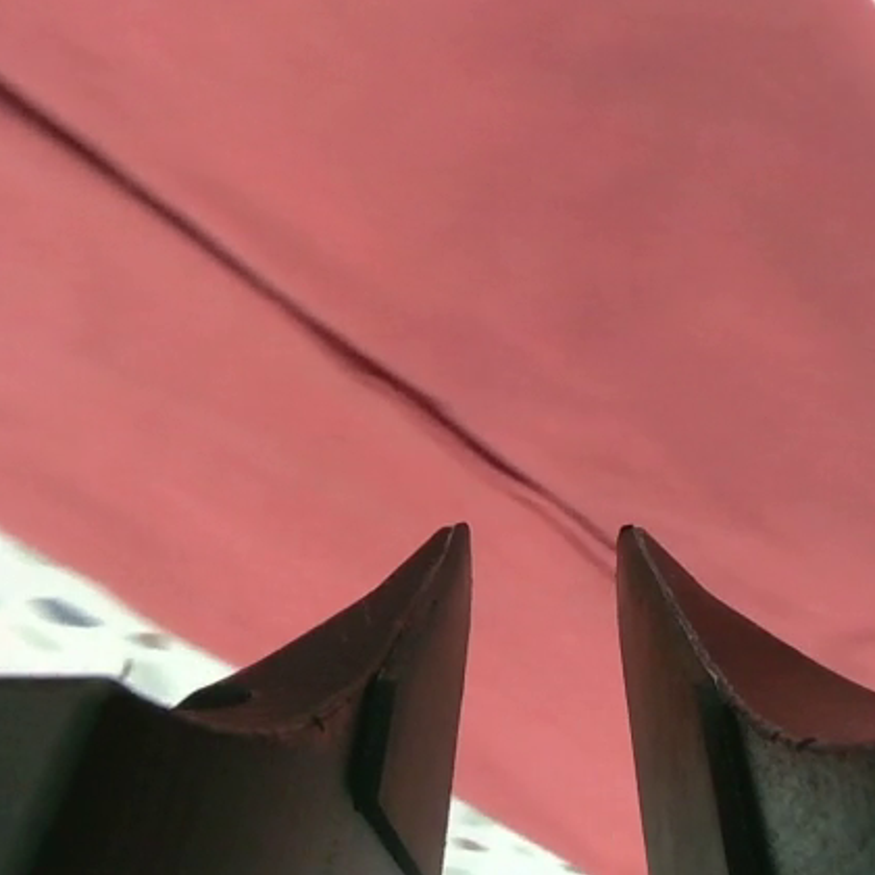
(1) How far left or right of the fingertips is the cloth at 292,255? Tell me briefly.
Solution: 58 mm to the left or so.
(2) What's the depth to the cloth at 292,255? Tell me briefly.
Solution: Maybe 189 mm.
